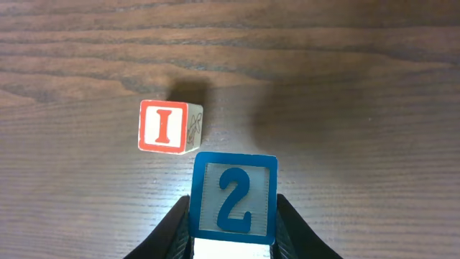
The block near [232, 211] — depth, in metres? 0.08 metres.
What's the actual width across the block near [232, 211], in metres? 0.03 metres.
